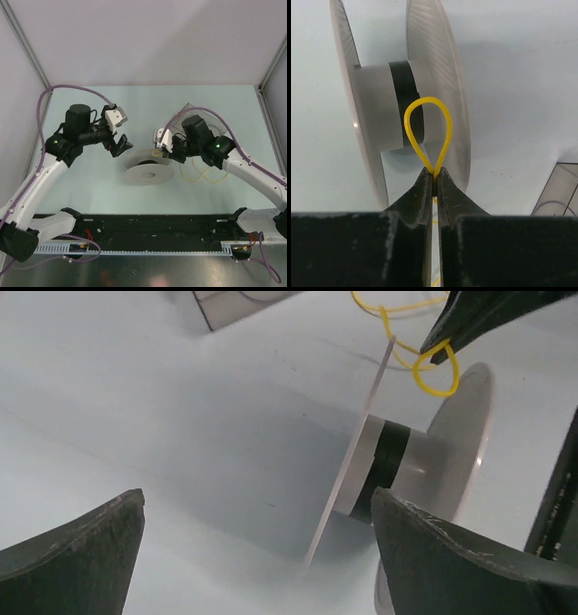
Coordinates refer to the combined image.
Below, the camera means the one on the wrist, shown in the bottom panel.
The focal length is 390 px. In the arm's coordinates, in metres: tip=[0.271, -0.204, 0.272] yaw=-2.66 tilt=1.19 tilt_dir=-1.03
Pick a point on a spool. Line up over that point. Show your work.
Spool: at (408, 473)
Spot straight below the gripper: (297, 544)
Gap right in the picture ≈ 0.083 m
Gap up in the picture ≈ 0.034 m
Picture right, in the arm's axes = (cos(yaw), sin(yaw)) = (cos(-2.66), sin(-2.66)) = (-0.886, -0.463)
Picture up, in the arm's axes = (-sin(yaw), cos(yaw)) = (0.463, -0.886)
Move = gap right × picture right + gap up × picture up = 0.083 × (-0.886, -0.463) + 0.034 × (0.463, -0.886) = (-0.058, -0.069) m
Goal = tip + move = (0.271, -0.204) + (-0.058, -0.069) = (0.213, -0.273) m
Length of the move = √((-0.058)² + (-0.069)²) = 0.090 m
Already lined up (within 0.02 m)? 0.090 ≥ 0.02, so no
